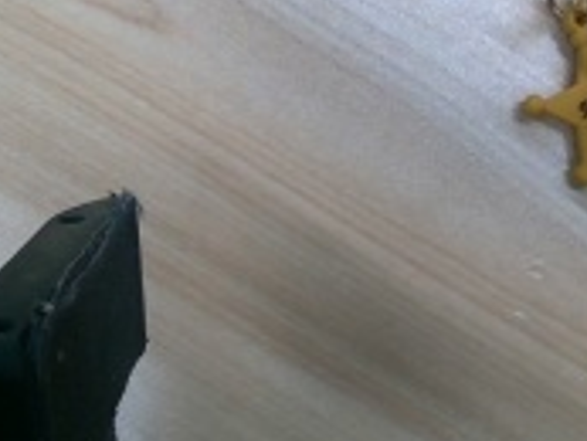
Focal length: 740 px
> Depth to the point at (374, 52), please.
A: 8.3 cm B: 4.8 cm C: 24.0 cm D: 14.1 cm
D
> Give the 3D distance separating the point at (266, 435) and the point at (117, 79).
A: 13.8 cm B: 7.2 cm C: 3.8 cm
B
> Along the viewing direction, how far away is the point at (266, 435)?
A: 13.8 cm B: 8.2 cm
A
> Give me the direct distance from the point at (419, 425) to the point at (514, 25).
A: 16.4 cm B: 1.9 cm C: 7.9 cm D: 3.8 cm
C
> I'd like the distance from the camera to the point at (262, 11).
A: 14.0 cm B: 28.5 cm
A
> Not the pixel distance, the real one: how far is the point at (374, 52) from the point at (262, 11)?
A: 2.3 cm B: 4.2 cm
A
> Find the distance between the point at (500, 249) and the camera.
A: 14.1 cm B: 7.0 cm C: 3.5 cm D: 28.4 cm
A
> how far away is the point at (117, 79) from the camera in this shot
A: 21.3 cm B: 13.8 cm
B
